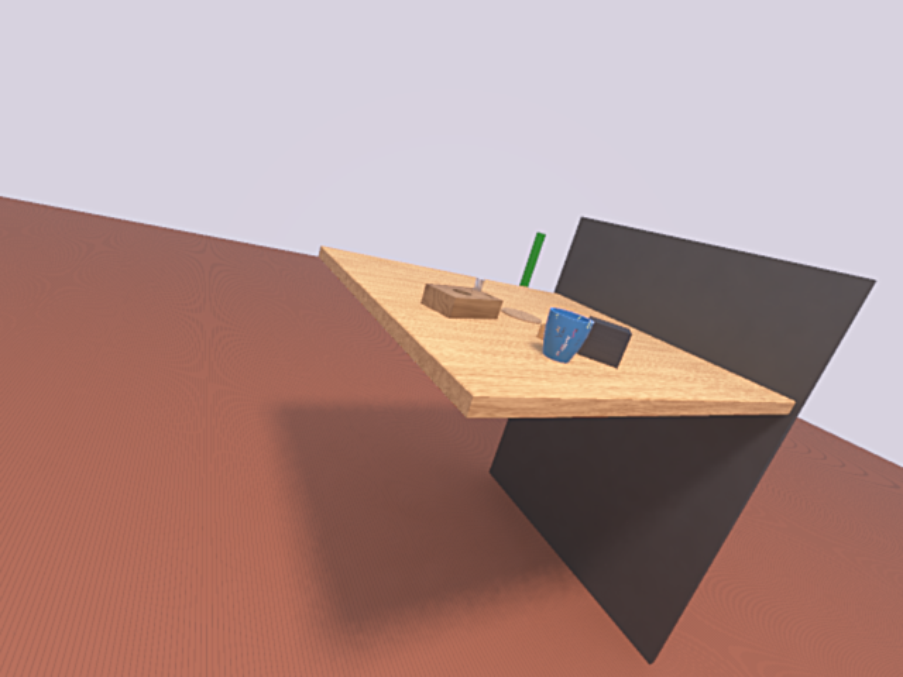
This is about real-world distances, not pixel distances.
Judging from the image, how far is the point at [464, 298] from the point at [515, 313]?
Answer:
21.2 cm
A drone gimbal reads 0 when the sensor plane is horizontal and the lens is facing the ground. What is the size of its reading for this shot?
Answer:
74°
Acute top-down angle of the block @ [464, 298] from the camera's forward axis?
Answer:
39°
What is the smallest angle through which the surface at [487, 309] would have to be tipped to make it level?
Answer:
90°
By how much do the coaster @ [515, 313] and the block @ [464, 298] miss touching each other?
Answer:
6.5 cm
